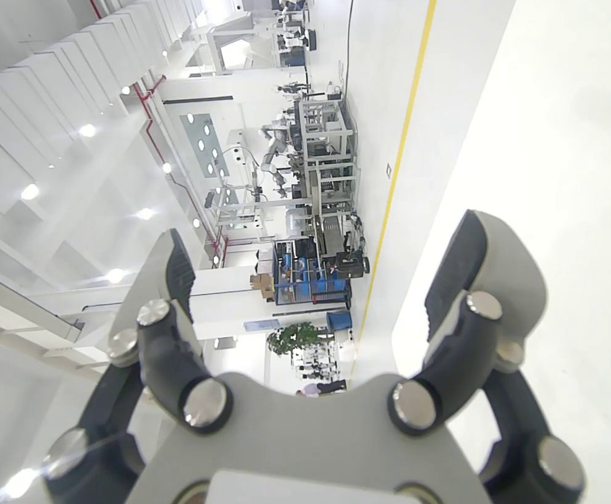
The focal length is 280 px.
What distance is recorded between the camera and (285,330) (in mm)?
6541

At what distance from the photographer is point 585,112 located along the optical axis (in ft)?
0.64

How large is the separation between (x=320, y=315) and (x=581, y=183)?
6.43 meters

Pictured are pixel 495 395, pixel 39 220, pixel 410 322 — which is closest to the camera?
pixel 495 395

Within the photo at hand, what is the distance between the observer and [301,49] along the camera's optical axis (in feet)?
16.71

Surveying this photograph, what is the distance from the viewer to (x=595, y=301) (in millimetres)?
224

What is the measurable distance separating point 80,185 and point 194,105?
308.6cm

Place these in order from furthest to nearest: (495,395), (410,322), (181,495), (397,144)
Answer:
(397,144) → (410,322) → (495,395) → (181,495)

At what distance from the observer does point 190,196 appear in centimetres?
669.7

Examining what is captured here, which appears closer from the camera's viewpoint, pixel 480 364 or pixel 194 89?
pixel 480 364

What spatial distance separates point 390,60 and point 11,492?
6956 millimetres

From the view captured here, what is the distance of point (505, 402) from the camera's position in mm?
78

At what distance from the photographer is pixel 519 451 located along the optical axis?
0.228ft

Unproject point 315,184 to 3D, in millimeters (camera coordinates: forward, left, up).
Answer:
(4373, -168, 1124)

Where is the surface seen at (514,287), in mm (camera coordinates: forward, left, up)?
(78, -59, -9)

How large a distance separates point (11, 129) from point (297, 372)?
22.152 feet

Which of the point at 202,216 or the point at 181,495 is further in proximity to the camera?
the point at 202,216

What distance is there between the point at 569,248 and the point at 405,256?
2511 millimetres

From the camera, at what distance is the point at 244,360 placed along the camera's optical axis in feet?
24.86

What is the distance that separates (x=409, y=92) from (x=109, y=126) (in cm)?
485.4

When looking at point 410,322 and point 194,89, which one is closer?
point 410,322

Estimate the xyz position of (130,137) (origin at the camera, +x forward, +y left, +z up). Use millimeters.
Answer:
(4482, 2964, 1965)

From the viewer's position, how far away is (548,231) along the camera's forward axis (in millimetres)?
253
